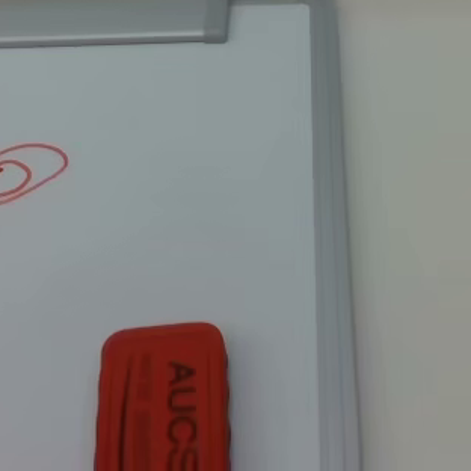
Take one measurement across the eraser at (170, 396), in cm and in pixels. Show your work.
Real size: about 5.6 cm
Opposite edges: (98, 396), (228, 396)
Apparent size = 228 - 98 = 130 px
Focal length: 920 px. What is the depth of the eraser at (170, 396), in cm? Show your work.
Depth = focal length * real size / apparent size = 920 * 5.6 / 130 = 39.6 cm
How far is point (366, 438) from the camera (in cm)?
40.6
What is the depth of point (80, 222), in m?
0.490
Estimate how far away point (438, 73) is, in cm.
55.2
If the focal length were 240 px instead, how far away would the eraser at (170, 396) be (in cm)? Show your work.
Depth = focal length * real size / apparent size = 240 * 5.6 / 130 = 10.3 cm
